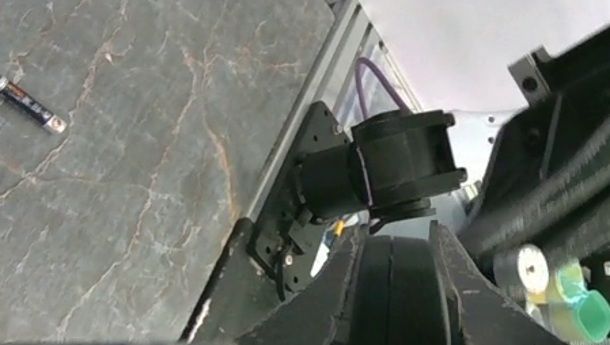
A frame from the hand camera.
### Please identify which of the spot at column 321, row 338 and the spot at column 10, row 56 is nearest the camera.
the spot at column 321, row 338

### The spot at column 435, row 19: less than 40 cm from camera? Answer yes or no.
no

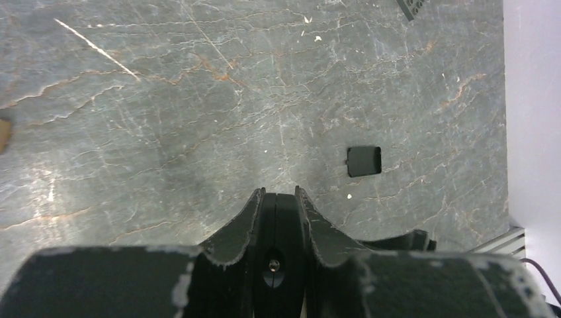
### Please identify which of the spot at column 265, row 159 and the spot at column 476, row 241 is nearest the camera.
the spot at column 265, row 159

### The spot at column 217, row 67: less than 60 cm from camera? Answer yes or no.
yes

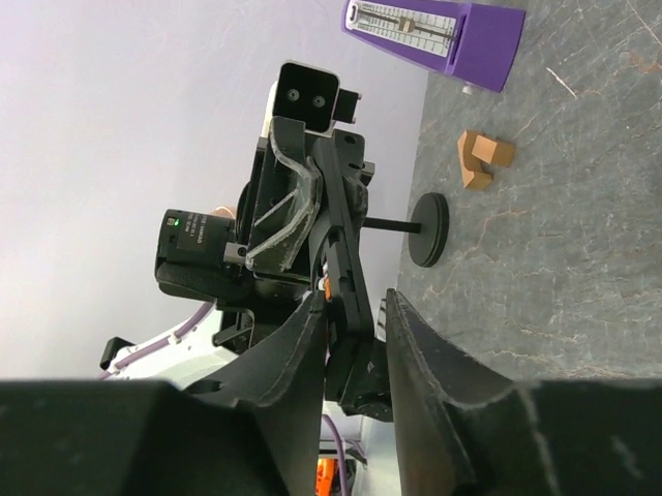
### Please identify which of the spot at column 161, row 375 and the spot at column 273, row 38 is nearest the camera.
the spot at column 161, row 375

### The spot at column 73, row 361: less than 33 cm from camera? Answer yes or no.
no

